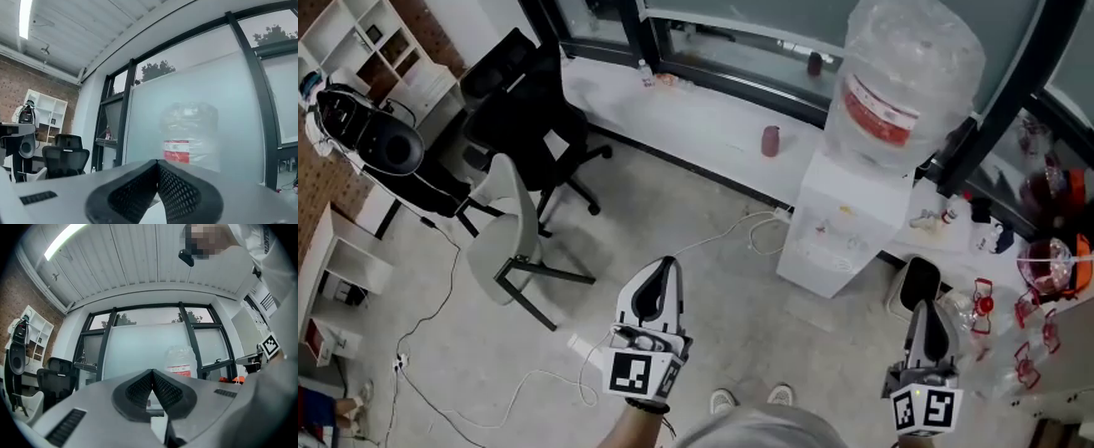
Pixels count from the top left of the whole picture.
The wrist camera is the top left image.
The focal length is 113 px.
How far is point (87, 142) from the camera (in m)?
1.94
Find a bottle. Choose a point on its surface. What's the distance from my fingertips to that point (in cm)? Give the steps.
Where the fingertips would meet: at (152, 158), depth ≈ 10.7 cm
Bottle: at (189, 132), depth ≈ 40.8 cm
Forward = object depth - fingertip depth = 40.8 - 10.7 = 30.1 cm
Right of the fingertips ≈ 11.7 cm
Down from the fingertips ≈ 4.6 cm
Straight-line distance = √(forward² + right² + down²) = √(30.1² + 11.7² + 4.6²) = 32.6 cm
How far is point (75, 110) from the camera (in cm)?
260.0
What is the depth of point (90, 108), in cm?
211.1
